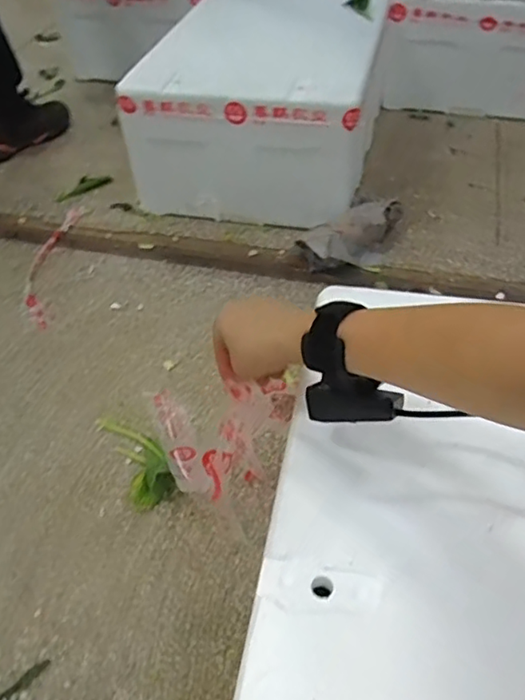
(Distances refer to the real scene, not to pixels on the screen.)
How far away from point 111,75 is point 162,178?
782 millimetres

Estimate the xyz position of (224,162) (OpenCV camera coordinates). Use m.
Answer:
(-0.068, -0.342, 1.068)

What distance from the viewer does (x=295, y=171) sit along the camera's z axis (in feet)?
3.434

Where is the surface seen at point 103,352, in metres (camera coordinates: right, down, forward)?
(-0.253, 0.004, 0.942)

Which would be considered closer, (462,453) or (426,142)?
(462,453)

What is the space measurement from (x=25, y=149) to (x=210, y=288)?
2.475 ft

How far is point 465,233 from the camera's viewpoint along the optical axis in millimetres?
1117

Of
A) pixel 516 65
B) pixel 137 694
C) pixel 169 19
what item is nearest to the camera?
pixel 137 694

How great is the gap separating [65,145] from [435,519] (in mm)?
1369

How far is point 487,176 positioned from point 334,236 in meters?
0.481

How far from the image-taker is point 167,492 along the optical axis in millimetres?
742

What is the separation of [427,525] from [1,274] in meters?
0.930

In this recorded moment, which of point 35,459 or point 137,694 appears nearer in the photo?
point 137,694

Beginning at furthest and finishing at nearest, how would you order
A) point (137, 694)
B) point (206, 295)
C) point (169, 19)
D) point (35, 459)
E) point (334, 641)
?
point (169, 19) → point (206, 295) → point (35, 459) → point (137, 694) → point (334, 641)

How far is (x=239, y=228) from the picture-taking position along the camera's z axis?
115.9cm

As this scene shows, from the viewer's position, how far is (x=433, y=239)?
1.120 meters

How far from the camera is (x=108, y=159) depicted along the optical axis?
1.392 meters

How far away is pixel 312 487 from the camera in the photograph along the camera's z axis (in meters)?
0.458

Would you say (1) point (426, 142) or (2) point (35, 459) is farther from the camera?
(1) point (426, 142)

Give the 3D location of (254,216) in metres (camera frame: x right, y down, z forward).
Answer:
(-0.016, -0.263, 1.151)

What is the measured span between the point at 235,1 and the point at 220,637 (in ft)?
4.225

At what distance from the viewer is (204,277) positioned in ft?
3.464

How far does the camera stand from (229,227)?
116.4 centimetres
